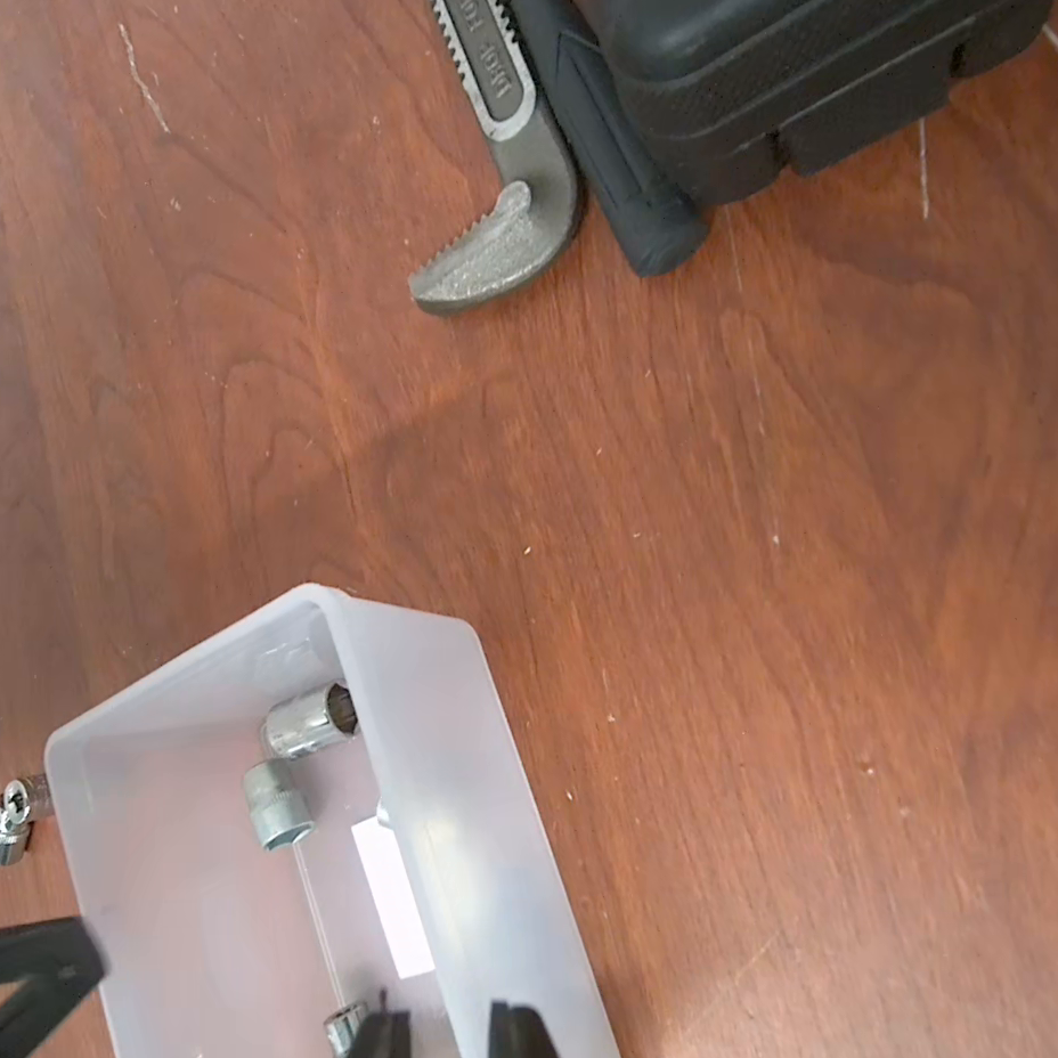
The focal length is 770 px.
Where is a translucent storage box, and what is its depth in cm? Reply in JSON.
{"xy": [236, 1049], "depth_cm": 22.1}
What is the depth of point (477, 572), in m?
0.221
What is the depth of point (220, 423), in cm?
27.1
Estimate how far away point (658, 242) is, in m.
0.181
